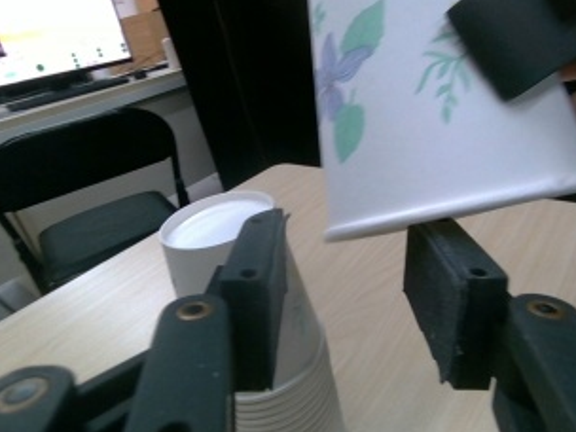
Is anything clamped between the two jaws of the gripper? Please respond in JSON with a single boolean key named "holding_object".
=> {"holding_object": false}
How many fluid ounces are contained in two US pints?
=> 32 fluid ounces.
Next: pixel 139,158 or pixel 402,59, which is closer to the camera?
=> Pixel 402,59 is closest.
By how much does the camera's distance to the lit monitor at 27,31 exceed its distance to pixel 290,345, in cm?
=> Roughly 144 cm farther from the camera.
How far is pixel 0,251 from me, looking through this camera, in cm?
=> Roughly 150 cm from the viewpoint.
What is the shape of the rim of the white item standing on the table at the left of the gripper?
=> The rim is circular.
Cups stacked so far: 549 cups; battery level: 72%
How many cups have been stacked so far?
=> So far, 549 cups have been stacked.
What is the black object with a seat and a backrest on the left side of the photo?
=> A chair.
